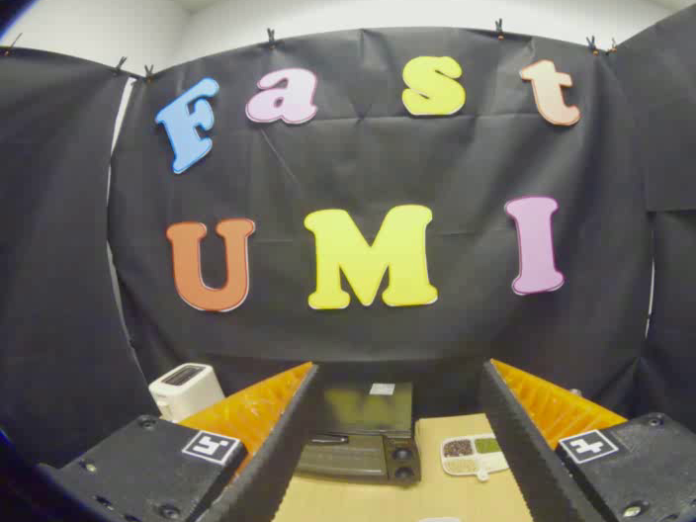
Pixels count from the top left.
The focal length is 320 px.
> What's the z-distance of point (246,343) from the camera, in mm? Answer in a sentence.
The camera is separated from point (246,343) by 894 millimeters.
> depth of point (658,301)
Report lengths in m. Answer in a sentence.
Measured from the camera, point (658,301) is 0.602 meters away.
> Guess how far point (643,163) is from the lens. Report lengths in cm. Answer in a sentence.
Along the camera's viewing axis, point (643,163) is 61.3 centimeters out.
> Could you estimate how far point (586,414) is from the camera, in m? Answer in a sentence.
Seen from the camera, point (586,414) lies at a depth of 0.073 meters.
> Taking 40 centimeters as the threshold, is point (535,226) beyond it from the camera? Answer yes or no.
yes
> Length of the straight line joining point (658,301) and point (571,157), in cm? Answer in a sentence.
The real-world distance between point (658,301) and point (571,157) is approximately 59.0 centimeters.
